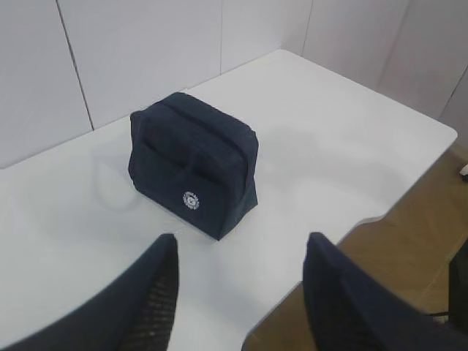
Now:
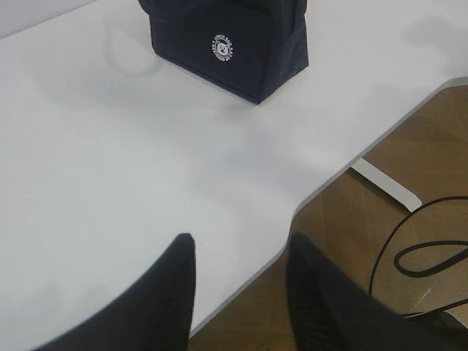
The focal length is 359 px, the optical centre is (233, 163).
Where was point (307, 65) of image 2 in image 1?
[257, 204]
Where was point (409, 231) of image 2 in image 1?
hidden
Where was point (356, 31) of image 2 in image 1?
[295, 171]
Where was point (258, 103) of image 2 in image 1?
[218, 239]
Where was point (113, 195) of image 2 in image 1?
hidden
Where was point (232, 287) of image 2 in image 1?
out of view
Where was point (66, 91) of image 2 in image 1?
[59, 225]
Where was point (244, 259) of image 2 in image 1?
out of view
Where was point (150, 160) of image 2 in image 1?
hidden
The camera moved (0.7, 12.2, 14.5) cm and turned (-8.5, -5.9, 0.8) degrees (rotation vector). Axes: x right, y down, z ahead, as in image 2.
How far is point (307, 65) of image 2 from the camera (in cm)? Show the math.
Same point in image 1: (257, 204)
Lens distortion: small
Corrected for the turn = (257, 204) rotated by (8.5, 5.9, -0.8) degrees = (295, 150)
Shift in y = 150 − 65 = 85 px
Pixels from centre = 150 − 163 = -13 px
Depth = (focal length × move down − pixels from centre × move ahead) / shift = (359 × 12.2 − (-13) × 14.5) / 85 = (4379.8 − (-188.5)) / 85 = 4568.3 / 85 = 53.7 cm
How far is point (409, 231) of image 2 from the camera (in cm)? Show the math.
Same point in image 1: hidden, so can't triangulate
Depth by eye ≈ 120.9 cm
